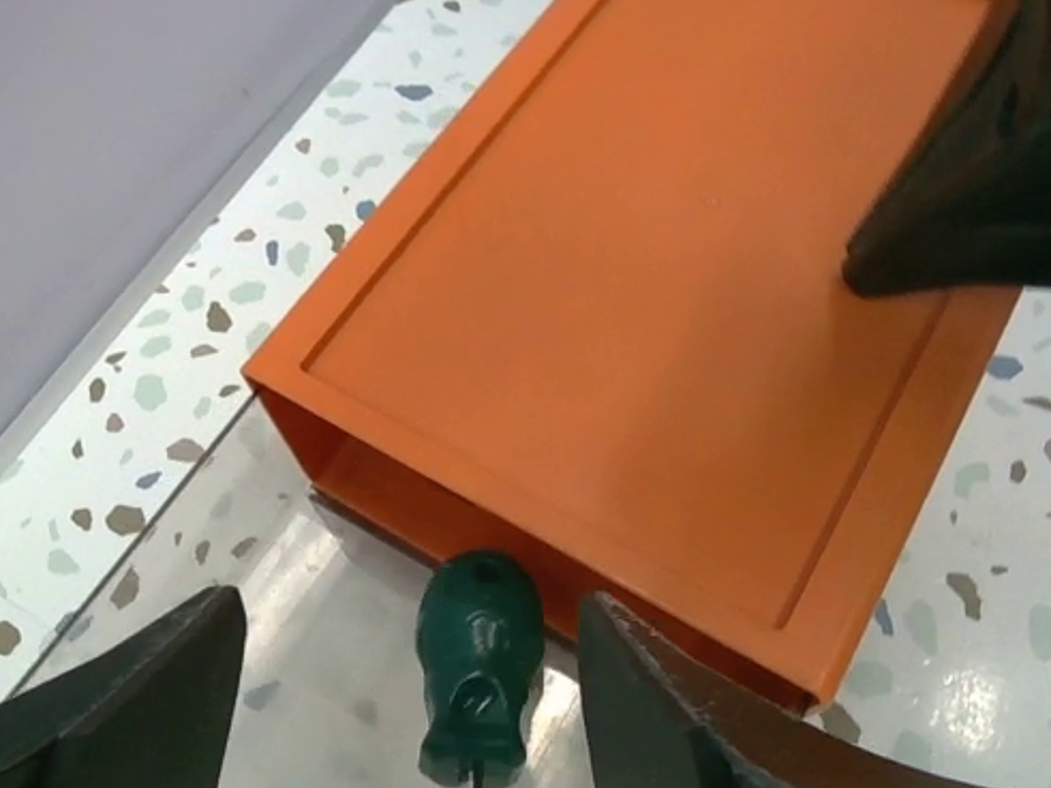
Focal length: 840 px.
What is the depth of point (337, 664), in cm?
33.5
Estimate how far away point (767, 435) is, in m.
0.201
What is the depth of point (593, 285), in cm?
22.5
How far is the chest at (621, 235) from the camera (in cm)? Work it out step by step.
Physical size ≈ 15.9 cm
Endpoints: (431, 148), (970, 396)
Apparent size = √((970 − 431)² + (396 − 148)²) = 593 px
Depth = focal length × physical size / apparent size = 840 × 15.9 / 593 = 22.5 cm
